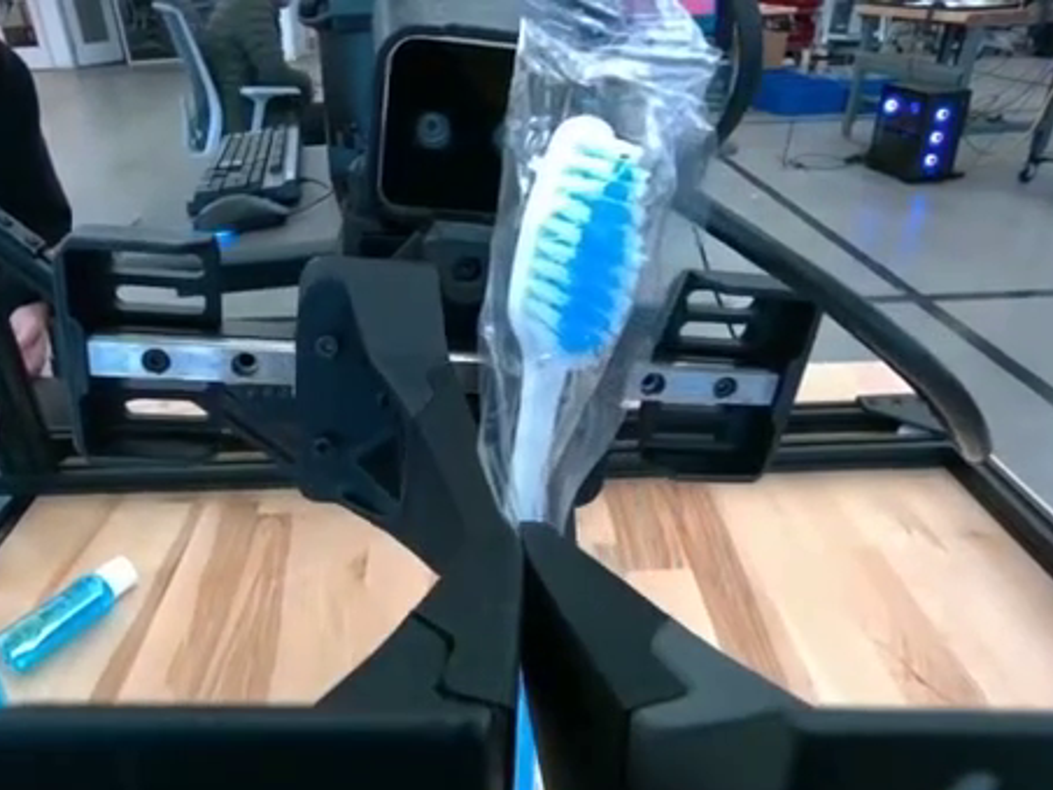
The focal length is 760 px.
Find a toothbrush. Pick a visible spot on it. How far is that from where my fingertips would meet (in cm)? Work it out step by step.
Where the fingertips would meet: at (518, 549), depth ≈ 10.9 cm
Toothbrush: at (576, 257), depth ≈ 10.6 cm
Forward = object depth − fingertip depth = 10.6 − 10.9 = -0.3 cm
Right of the fingertips ≈ 0.8 cm
Down from the fingertips ≈ -4.1 cm
Distance = √(forward² + right² + down²) = √((-0.3)² + 0.8² + (-4.1)²) = 4.2 cm
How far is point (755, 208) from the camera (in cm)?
385.0
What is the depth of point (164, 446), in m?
0.195
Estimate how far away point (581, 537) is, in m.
0.534
